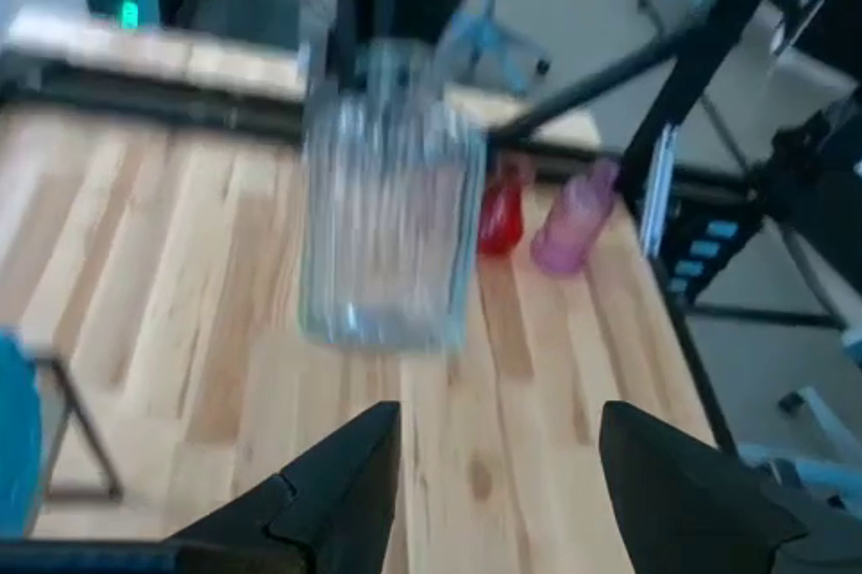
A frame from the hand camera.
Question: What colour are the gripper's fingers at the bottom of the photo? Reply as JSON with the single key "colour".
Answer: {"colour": "black"}

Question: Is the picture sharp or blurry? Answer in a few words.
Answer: Blurry, especially beyond the gripper

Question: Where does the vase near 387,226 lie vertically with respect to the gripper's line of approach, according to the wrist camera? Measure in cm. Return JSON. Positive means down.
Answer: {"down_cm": -2.3}

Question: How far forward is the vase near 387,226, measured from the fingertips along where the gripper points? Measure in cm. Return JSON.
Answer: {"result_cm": 8.4}

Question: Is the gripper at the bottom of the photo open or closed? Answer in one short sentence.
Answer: The gripper is open.

